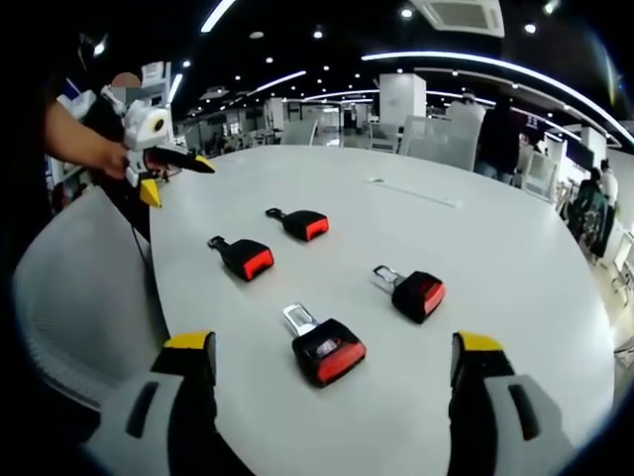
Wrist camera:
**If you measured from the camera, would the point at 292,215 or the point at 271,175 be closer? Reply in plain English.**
In the comparison between the point at 292,215 and the point at 271,175, the closer to the camera is the point at 292,215.

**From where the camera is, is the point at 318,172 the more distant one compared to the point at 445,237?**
Yes

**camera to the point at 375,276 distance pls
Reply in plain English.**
The point at 375,276 is at a depth of 26.0 cm.

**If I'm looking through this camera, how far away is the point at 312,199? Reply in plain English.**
In this image, the depth of the point at 312,199 is roughly 48.9 cm.

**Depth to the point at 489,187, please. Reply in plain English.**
As far as I can tell, the point at 489,187 is 64.0 cm from the camera.

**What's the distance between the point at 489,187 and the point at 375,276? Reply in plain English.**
The direct distance between the point at 489,187 and the point at 375,276 works out to 76.9 cm.

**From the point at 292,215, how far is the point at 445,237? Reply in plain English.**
The 3D distance between the point at 292,215 and the point at 445,237 comes to 27.5 cm.

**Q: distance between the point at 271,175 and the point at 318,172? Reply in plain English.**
The direct distance between the point at 271,175 and the point at 318,172 works out to 17.3 cm.

